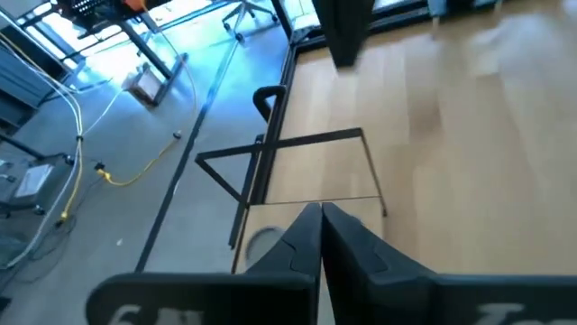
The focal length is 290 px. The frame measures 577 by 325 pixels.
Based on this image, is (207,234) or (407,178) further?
(207,234)

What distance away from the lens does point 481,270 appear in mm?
329

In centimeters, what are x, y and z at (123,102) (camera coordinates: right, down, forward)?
(-170.1, -64.5, 294.9)

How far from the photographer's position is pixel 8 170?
9.376 feet

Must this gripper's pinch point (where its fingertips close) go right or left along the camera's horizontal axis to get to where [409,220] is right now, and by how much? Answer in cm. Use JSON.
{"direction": "right", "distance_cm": 15.0}

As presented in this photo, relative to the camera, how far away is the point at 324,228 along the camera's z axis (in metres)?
0.087

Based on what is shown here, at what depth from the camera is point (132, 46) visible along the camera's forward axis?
11.649 ft

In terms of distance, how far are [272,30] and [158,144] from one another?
4.734 ft

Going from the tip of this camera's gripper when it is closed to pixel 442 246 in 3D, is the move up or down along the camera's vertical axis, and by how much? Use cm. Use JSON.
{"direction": "down", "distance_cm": 8.1}

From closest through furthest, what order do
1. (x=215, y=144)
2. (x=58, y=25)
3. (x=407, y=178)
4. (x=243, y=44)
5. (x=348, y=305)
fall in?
(x=348, y=305)
(x=407, y=178)
(x=215, y=144)
(x=243, y=44)
(x=58, y=25)

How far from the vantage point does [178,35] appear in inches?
134.44

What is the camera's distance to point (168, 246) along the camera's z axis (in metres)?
1.642

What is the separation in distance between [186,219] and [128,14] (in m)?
1.435

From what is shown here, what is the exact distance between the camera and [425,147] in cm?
44.6

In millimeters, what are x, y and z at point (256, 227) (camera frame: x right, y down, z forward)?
(-51, 89, 426)

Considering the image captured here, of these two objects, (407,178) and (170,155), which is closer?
(407,178)

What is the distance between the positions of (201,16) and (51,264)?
2923 mm

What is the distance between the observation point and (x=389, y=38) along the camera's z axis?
629 millimetres

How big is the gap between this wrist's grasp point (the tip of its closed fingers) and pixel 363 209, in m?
0.283

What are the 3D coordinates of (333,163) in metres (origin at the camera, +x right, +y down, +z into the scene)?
(0.071, -0.003, 0.495)

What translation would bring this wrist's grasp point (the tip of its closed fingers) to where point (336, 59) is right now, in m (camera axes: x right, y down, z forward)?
(0.019, -0.087, 0.076)

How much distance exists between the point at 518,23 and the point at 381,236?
1.576 feet

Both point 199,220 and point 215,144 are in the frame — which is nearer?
point 199,220

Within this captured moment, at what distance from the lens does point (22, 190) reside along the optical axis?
2.354 meters

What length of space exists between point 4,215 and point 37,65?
1.973 meters

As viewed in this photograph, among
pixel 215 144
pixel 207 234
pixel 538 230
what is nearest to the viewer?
pixel 538 230

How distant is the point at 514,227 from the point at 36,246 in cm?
286.3
